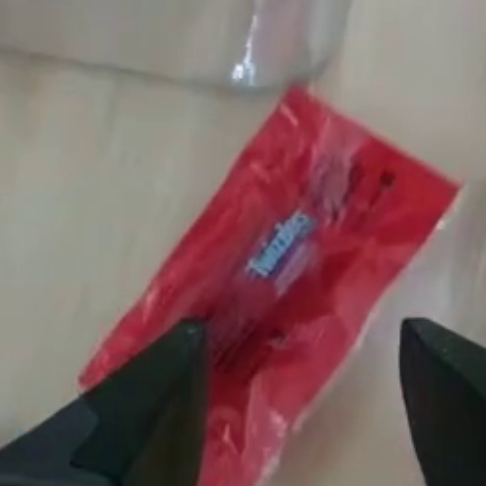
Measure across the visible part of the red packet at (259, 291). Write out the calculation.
Physical size ≈ 6.0 cm
Edges: (182, 238), (348, 352)
Size in the image = √((348 - 182)² + (352 - 238)²) = 201 px
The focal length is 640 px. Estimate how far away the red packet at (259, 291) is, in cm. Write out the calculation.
Distance = focal length · physical size / size in the image = 640 · 6.0 / 201 = 19.1 cm
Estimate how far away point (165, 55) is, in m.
0.209
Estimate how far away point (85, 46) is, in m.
0.212
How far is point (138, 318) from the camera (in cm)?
19.0
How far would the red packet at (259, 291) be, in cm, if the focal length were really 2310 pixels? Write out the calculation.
Distance = focal length · physical size / size in the image = 2310 · 6.0 / 201 = 69.0 cm
